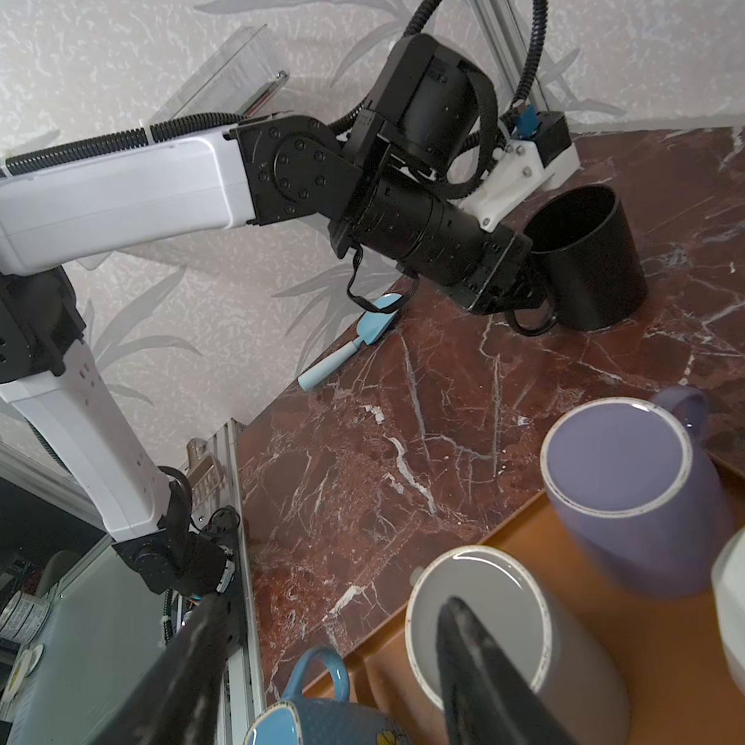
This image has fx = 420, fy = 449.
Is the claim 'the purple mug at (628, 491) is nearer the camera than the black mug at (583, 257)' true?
Yes.
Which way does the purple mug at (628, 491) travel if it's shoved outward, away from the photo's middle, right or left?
Right.
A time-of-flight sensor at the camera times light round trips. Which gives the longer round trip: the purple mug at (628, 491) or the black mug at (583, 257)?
The black mug.
